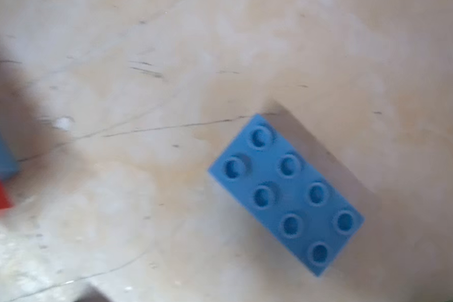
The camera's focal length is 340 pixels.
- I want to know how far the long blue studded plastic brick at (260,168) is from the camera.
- 14.3 centimetres.
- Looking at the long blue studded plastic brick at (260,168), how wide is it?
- 3.1 centimetres.
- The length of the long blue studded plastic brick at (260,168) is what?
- 6.3 centimetres.
